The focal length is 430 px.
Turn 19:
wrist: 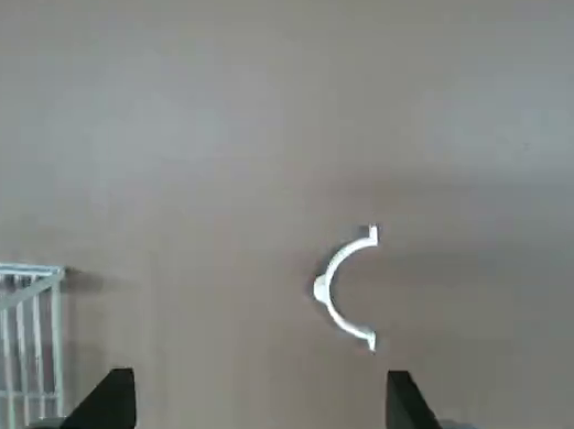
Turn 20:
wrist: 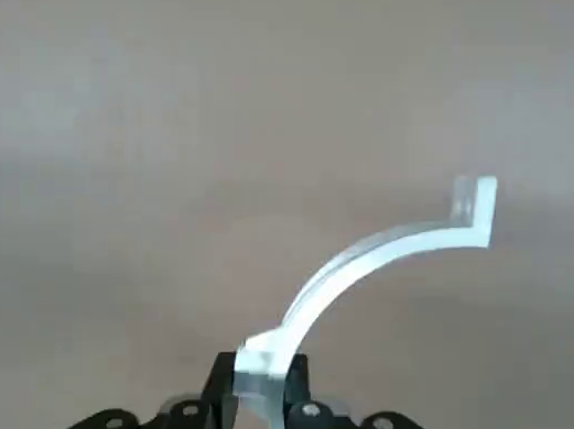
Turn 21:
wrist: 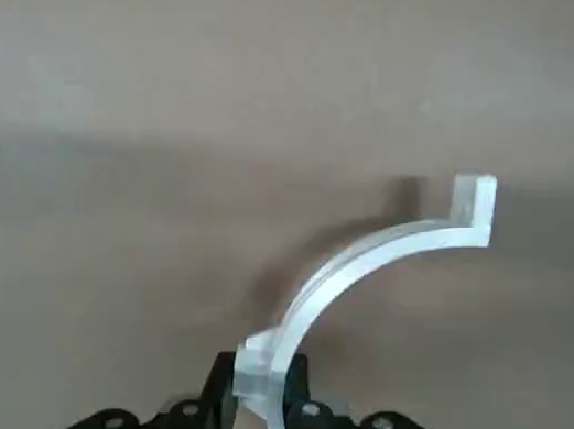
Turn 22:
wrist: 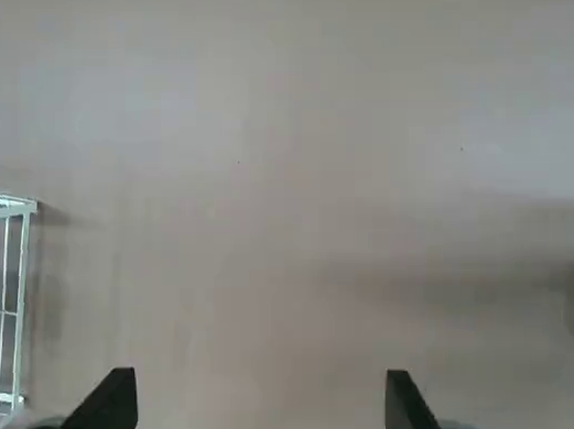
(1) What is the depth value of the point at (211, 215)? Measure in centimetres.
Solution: 58.9
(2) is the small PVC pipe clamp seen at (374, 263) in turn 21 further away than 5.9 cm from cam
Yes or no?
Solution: Yes
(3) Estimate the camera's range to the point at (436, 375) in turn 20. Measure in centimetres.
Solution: 32.8
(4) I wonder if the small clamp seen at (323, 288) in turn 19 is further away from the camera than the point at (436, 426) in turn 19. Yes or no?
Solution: Yes
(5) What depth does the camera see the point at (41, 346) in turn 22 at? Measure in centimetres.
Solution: 60.9
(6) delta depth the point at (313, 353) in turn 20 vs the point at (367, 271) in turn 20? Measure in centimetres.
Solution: 19.2
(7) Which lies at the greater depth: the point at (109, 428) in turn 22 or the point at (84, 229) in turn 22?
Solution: point at (84, 229) in turn 22
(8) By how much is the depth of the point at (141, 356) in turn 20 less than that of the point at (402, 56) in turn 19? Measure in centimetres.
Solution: 16.1
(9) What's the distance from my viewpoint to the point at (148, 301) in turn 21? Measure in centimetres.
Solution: 16.8
